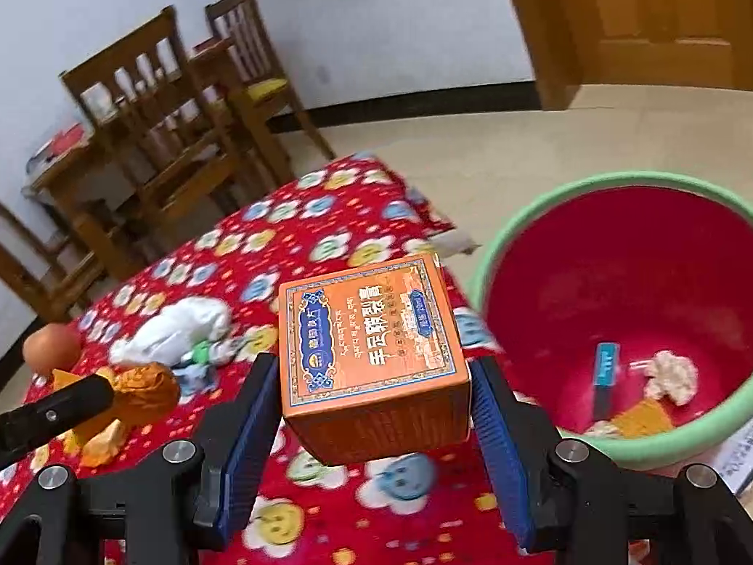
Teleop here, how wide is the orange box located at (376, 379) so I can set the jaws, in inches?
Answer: 1.8 in
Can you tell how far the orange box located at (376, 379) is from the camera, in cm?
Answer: 10.4 cm
